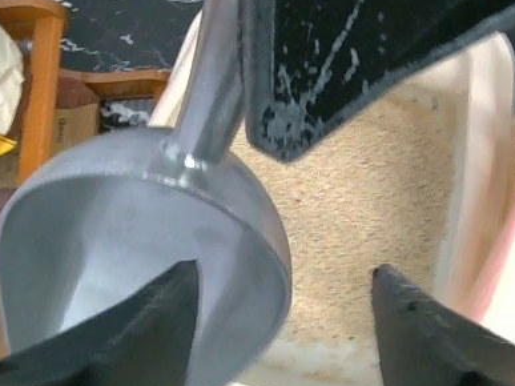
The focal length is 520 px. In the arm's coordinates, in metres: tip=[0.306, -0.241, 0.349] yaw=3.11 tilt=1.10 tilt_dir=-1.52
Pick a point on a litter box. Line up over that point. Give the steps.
Litter box: pixel (475, 107)
Spot straight below the gripper: (282, 271)
Gap right in the image ≈ 0.104 m
Gap up in the image ≈ 0.141 m
Image right, in the arm's axes = (cos(yaw), sin(yaw)) = (cos(3.11), sin(3.11)) = (-1.000, 0.032)
Image up, in the arm's axes = (-sin(yaw), cos(yaw)) = (-0.032, -1.000)
Move = gap right × image right + gap up × image up = 0.104 × (-1.000, 0.032) + 0.141 × (-0.032, -1.000) = (-0.109, -0.138) m
Target = tip + move = (0.306, -0.241) + (-0.109, -0.138) = (0.197, -0.379) m
Length of the move = √((-0.109)² + (-0.138)²) = 0.176 m
Lined up before the move (within 0.02 m)? 0.176 ≥ 0.02, so no
